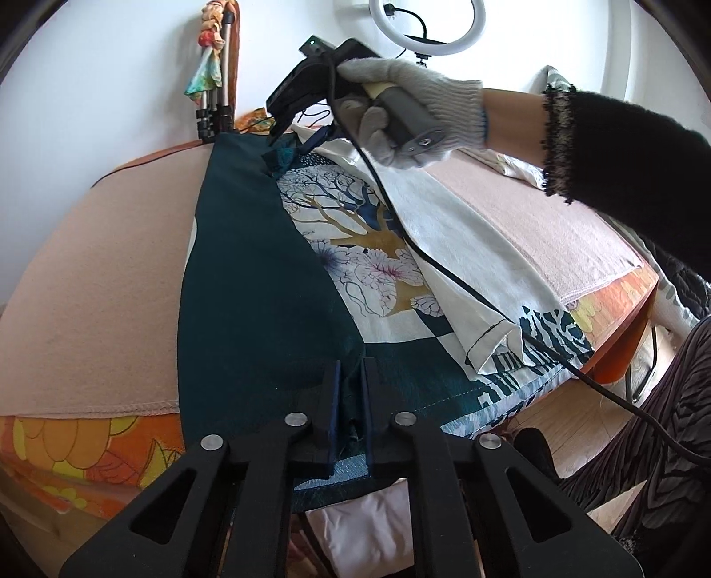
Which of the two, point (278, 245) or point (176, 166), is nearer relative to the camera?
point (278, 245)

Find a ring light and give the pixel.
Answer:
(426, 22)

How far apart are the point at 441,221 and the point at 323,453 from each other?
215mm

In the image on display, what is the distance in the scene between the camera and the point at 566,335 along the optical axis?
14.5 centimetres

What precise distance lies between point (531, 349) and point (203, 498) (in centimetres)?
17.3

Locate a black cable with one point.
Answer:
[464,285]

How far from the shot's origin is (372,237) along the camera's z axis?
0.199 m

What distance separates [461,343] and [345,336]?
0.207ft

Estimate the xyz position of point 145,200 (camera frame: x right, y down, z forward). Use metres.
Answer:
(-0.243, -0.114, 0.241)

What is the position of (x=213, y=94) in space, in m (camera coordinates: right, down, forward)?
(-0.256, -0.378, 0.358)

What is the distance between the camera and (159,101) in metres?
0.341

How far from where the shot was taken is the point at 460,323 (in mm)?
145

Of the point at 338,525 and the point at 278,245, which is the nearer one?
the point at 278,245

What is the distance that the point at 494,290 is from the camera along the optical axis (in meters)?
0.171

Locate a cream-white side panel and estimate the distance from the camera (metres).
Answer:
[457, 231], 0.219 metres

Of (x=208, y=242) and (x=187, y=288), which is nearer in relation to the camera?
(x=187, y=288)

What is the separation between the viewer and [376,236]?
0.657 feet

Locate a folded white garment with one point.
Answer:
(520, 164)

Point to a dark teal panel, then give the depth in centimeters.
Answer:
(249, 266), 15.7 centimeters

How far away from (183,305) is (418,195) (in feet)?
0.774

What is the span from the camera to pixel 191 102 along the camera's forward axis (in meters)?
0.382

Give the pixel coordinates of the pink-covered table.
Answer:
(89, 276)

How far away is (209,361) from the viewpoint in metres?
0.113
